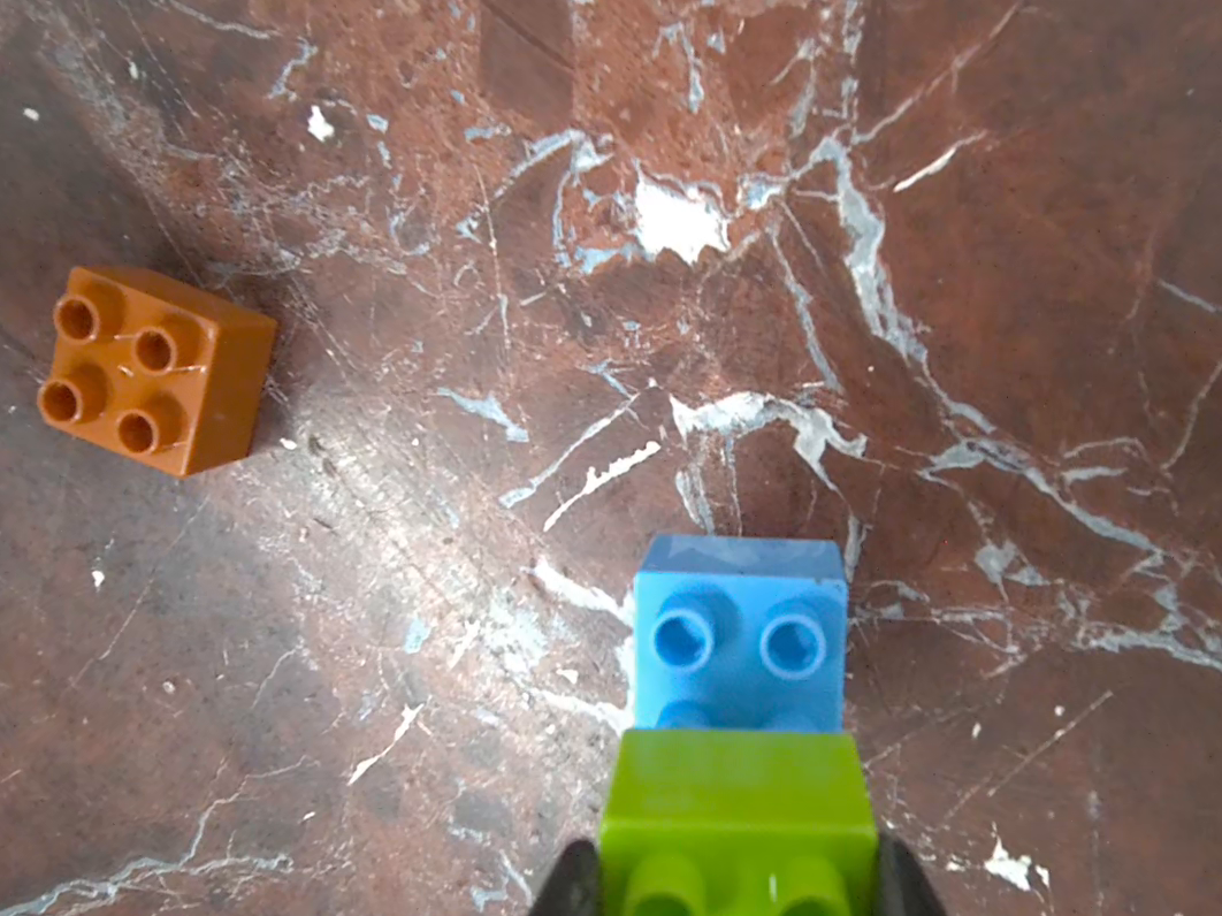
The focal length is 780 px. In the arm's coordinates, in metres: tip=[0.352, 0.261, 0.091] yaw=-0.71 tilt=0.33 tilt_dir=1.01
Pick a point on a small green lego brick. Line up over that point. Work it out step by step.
Small green lego brick: at (735, 821)
Going straight down, the gripper lands at: (734, 875)
Error right in the picture ≈ 0.001 m
Error up in the picture ≈ 0.010 m
Picture right, in the arm's axes = (cos(yaw), sin(yaw)) = (cos(-0.71), sin(-0.71)) = (0.758, -0.652)
Picture up, in the arm's axes = (-sin(yaw), cos(yaw)) = (0.652, 0.758)
Move = error right × picture right + error up × picture up = 0.001 × (0.758, -0.652) + 0.010 × (0.652, 0.758) = (0.007, 0.007) m
Target = tip + move = (0.352, 0.261) + (0.007, 0.007) = (0.359, 0.268) m
Length of the move = √(0.007² + 0.007²) = 0.010 m
Lined up before the move (within 0.02 m)? 0.010 < 0.02, so yes
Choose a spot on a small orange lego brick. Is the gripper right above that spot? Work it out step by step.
Small orange lego brick: at (160, 360)
Going straight down, the gripper lands at: (734, 875)
Error right in the picture ≈ -0.118 m
Error up in the picture ≈ 0.054 m
Picture right, in the arm's axes = (cos(yaw), sin(yaw)) = (cos(-0.71), sin(-0.71)) = (0.758, -0.652)
Picture up, in the arm's axes = (-sin(yaw), cos(yaw)) = (0.652, 0.758)
Move = error right × picture right + error up × picture up = -0.118 × (0.758, -0.652) + 0.054 × (0.652, 0.758) = (-0.054, 0.118) m
Target = tip + move = (0.352, 0.261) + (-0.054, 0.118) = (0.298, 0.379) m
Length of the move = √((-0.054)² + 0.118²) = 0.130 m
Lined up (within 0.02 m)? 0.130 ≥ 0.02, so no
